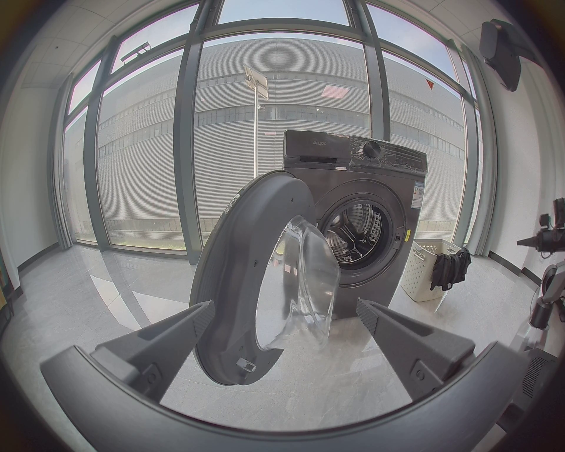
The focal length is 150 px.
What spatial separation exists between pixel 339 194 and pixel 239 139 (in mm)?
902

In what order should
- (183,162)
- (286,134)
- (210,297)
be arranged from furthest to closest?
1. (183,162)
2. (286,134)
3. (210,297)

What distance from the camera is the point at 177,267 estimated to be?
112.2cm

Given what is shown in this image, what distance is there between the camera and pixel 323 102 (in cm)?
92.1

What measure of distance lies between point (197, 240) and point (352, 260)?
117.5 cm

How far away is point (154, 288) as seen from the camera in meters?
0.85

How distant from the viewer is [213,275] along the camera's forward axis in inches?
5.94

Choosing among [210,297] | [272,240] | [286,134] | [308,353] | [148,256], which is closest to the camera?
[210,297]

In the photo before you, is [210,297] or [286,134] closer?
[210,297]

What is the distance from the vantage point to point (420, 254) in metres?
0.71

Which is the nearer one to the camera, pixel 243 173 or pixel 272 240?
pixel 272 240

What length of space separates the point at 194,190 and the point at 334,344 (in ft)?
4.47

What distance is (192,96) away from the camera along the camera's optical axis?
0.85 meters

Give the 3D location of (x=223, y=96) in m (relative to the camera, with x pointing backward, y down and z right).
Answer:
(-0.902, -0.988, -0.445)

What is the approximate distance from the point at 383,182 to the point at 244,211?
1.723 ft

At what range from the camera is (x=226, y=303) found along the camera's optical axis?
0.15 metres

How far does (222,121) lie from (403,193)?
1.23m

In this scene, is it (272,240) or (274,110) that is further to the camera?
(274,110)

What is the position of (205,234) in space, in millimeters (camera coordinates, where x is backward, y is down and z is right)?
(-1239, 75, -664)

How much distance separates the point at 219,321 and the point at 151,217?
5.171 feet

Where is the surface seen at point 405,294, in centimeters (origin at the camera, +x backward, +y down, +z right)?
(-80.9, 46.4, 84.1)

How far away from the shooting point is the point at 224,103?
0.92 m

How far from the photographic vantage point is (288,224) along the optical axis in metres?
0.25
